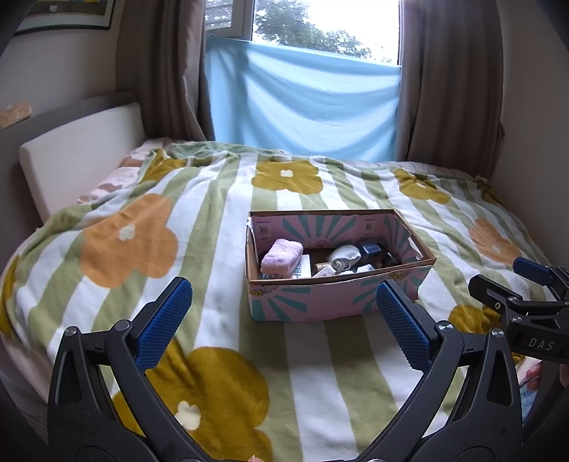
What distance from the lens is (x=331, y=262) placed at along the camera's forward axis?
1.306 ft

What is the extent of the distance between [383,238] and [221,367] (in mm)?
428

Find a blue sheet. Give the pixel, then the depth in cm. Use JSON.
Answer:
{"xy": [302, 103], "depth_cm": 107.1}

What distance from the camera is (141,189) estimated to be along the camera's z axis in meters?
0.530

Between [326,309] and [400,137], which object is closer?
[326,309]

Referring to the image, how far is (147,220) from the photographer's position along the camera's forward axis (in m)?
0.444

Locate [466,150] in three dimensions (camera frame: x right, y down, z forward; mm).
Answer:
(1116, -418, 960)

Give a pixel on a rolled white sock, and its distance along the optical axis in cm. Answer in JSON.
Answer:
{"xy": [344, 256], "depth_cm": 40.1}

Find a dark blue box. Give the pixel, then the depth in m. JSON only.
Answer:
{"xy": [372, 250], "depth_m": 0.427}

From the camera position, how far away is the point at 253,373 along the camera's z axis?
255mm

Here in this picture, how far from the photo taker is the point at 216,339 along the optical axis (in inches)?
11.68

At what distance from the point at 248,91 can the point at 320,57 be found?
0.431m

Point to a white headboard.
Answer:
(82, 156)

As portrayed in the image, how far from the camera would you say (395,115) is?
1.063 metres

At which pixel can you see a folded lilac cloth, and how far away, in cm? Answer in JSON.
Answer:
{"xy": [281, 256], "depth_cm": 36.0}

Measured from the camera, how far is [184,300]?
0.332 ft

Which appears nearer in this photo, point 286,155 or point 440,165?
point 286,155

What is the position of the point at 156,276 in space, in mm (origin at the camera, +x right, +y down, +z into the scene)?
(-260, 117, 379)

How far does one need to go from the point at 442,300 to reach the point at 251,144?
3.773 feet

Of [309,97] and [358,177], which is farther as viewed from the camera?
[309,97]

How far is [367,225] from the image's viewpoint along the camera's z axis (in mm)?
452

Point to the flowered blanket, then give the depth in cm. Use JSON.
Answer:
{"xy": [199, 213], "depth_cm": 51.3}

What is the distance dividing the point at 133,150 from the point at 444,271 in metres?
1.159
